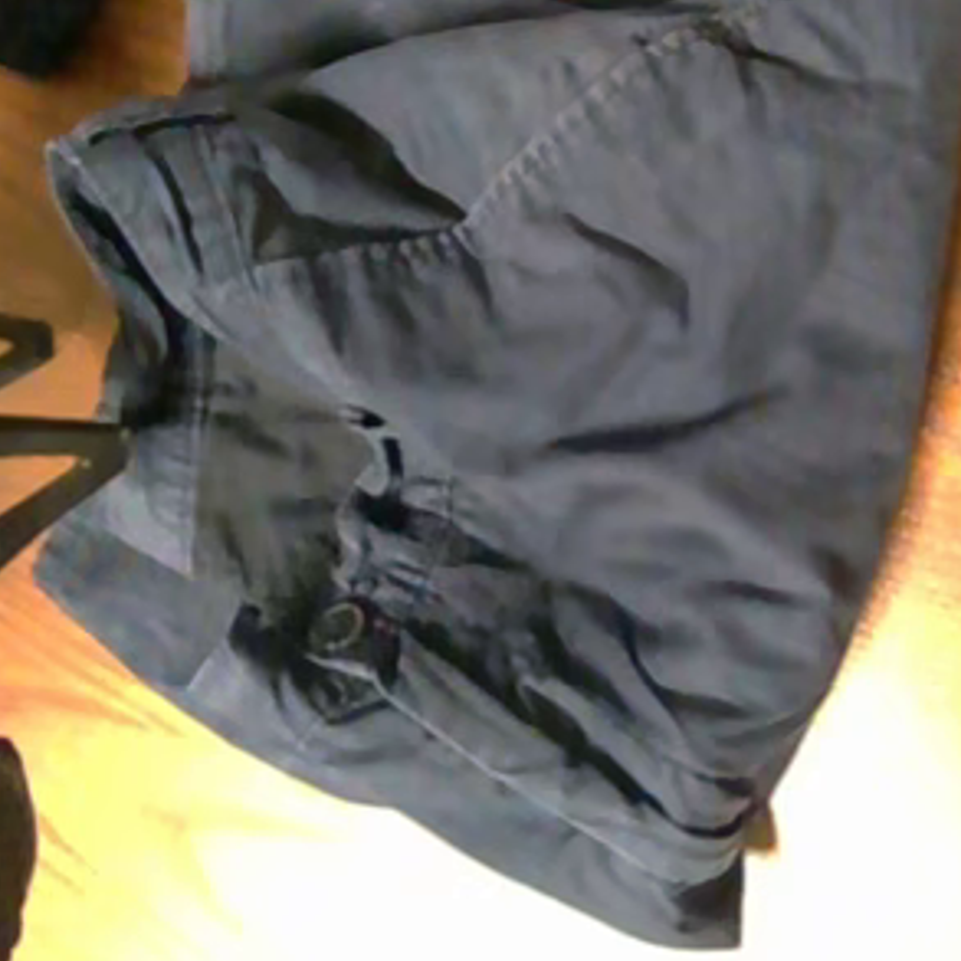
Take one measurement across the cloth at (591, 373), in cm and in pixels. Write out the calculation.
True size ~ 24.4 cm
Opposite edges: (116, 297), (913, 425)
Apparent size = sqrt((913 - 116)**2 + (425 - 297)**2) = 807 px
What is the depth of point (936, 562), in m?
0.304
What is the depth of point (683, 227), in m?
0.272
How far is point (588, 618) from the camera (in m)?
0.306
